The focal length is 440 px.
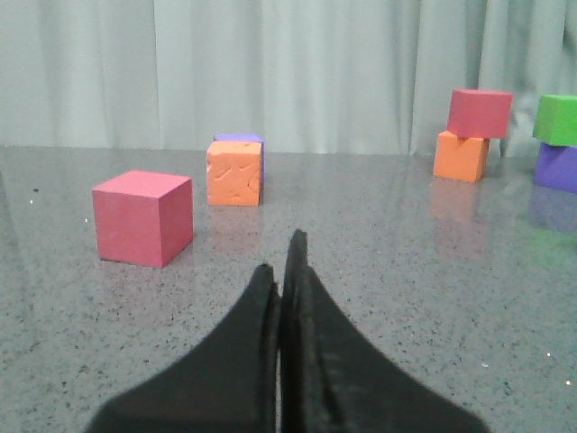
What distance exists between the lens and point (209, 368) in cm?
6.9

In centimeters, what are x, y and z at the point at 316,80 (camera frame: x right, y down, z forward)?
(4.7, -19.7, 75.4)

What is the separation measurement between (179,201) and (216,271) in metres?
0.070

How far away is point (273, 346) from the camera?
0.310 ft

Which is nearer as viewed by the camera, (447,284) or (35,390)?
(35,390)

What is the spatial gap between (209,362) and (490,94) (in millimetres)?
617

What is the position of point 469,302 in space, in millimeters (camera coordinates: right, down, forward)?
(132, 78, 327)

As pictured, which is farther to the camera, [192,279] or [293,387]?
[192,279]

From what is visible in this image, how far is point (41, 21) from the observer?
28.59 inches

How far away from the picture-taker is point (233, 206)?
513 mm

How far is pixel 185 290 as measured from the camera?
1.093 feet

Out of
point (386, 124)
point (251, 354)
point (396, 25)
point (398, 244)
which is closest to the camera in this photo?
point (251, 354)

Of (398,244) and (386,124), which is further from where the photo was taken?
(386,124)

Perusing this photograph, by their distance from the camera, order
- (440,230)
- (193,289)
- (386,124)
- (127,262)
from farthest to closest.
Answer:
(386,124)
(440,230)
(127,262)
(193,289)

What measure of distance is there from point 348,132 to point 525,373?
56.9cm

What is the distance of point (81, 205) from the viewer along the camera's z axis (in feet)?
1.656

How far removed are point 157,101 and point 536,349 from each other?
66.9 centimetres

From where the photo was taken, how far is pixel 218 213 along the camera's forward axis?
19.29 inches

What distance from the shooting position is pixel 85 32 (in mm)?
729

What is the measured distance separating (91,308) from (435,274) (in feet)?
0.869

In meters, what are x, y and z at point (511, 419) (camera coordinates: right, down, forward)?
(0.112, 0.112, 0.223)

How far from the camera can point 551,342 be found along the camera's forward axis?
28.4cm

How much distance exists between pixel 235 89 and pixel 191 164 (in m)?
0.161
